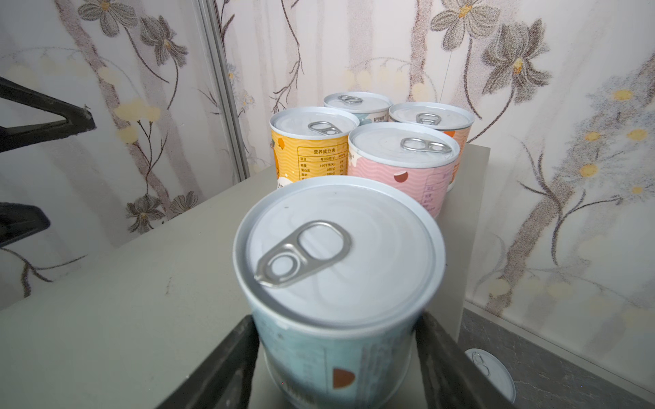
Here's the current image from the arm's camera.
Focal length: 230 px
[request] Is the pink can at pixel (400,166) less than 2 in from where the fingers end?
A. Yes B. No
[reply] B
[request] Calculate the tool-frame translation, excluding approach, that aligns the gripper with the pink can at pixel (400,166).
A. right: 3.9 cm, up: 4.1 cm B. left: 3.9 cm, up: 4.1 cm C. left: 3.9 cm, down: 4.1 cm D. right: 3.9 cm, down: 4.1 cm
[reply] A
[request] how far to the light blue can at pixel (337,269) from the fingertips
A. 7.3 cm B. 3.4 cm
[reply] B
